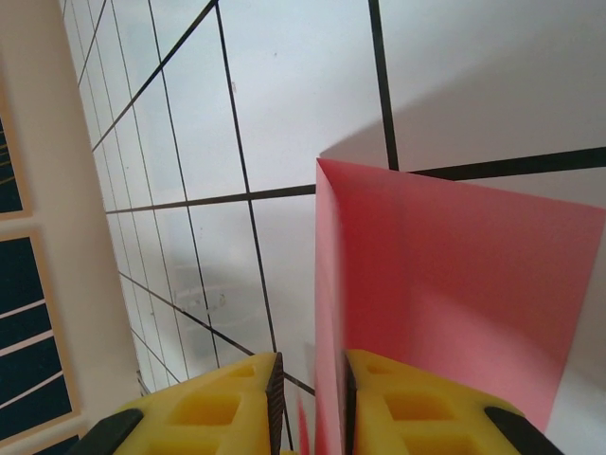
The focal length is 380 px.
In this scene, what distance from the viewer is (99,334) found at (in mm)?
645

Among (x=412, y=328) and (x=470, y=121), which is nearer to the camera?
(x=470, y=121)

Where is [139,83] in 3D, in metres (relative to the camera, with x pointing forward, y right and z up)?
(0.320, -0.140, 0.127)

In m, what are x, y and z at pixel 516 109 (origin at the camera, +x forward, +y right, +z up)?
(0.086, 0.050, 0.028)

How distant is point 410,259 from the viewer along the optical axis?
0.382ft

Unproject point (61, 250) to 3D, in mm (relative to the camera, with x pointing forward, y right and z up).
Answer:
(609, -397, -31)

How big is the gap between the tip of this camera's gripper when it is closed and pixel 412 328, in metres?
0.04

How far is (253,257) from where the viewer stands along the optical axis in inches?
8.28

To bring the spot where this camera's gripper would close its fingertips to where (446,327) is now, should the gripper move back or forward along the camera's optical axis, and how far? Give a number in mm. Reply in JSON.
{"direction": "forward", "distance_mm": 17}

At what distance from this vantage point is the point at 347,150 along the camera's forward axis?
13.3cm

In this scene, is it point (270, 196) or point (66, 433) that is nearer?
point (270, 196)

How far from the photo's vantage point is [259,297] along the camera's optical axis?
21.4cm

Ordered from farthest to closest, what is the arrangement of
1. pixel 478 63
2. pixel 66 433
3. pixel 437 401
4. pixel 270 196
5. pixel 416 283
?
pixel 66 433, pixel 270 196, pixel 416 283, pixel 478 63, pixel 437 401

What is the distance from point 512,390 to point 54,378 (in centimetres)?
72.4

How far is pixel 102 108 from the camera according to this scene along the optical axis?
0.47 metres

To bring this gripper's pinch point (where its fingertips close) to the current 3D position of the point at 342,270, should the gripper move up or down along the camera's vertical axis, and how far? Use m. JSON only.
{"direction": "up", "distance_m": 0.019}

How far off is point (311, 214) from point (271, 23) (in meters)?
0.08

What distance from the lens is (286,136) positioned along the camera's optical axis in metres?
0.16

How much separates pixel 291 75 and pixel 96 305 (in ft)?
2.07

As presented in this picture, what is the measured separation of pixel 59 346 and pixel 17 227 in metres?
0.20

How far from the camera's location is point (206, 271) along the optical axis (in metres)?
0.28

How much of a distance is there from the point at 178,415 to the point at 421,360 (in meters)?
0.08

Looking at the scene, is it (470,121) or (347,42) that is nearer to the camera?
(470,121)

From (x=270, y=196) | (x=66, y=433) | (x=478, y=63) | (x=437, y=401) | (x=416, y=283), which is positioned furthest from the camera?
(x=66, y=433)

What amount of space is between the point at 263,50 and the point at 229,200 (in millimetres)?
88

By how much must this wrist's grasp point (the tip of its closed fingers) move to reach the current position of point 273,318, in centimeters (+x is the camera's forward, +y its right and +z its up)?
(11.2, -1.8, -1.3)

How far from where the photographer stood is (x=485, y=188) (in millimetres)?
95
